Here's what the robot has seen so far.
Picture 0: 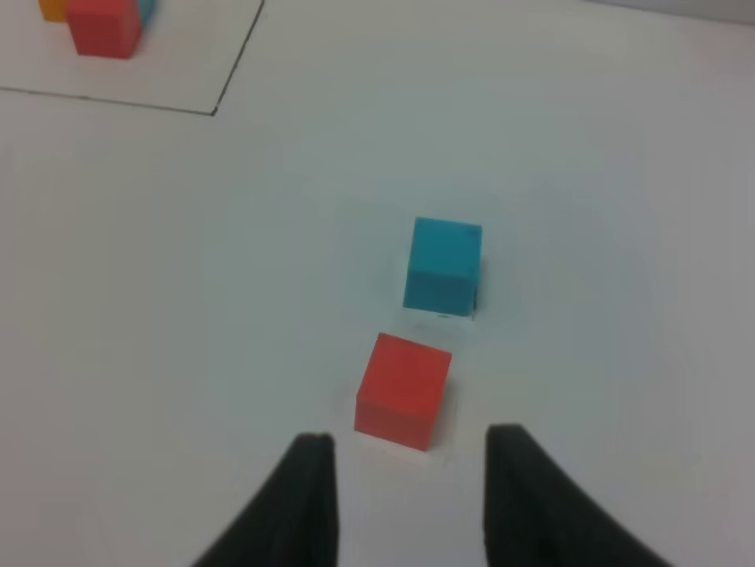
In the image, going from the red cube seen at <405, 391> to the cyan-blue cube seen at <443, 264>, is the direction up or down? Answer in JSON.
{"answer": "up"}
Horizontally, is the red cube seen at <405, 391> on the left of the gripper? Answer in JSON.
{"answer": false}
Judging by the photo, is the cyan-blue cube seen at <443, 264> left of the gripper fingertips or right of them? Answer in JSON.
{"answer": "right"}
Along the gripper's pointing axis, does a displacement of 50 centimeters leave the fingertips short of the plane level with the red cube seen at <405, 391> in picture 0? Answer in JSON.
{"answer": false}
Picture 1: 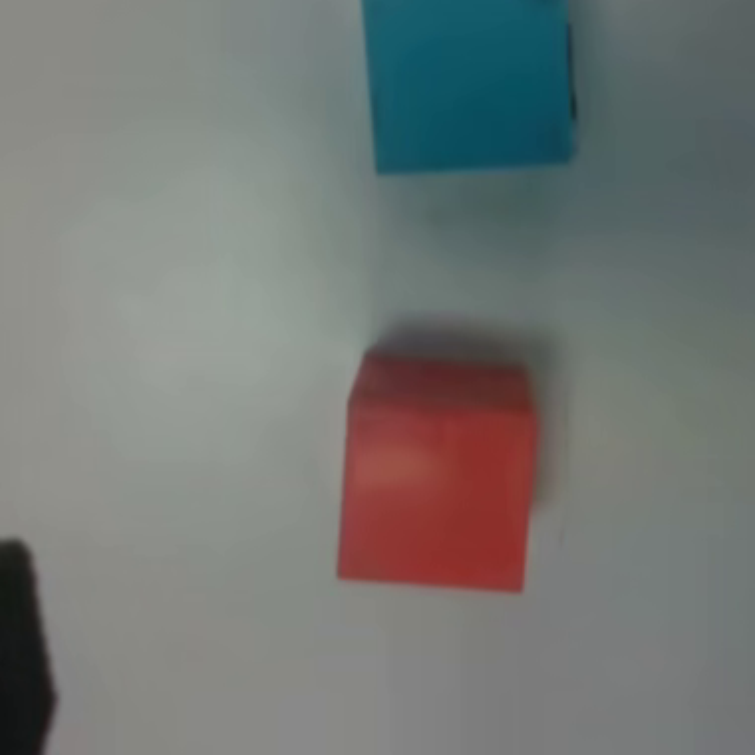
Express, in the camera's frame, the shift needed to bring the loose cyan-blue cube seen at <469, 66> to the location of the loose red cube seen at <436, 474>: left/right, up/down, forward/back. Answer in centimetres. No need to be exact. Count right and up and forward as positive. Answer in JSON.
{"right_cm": -1, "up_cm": -8, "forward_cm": 1}
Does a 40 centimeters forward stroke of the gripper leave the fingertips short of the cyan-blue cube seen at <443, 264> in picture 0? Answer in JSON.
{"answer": false}
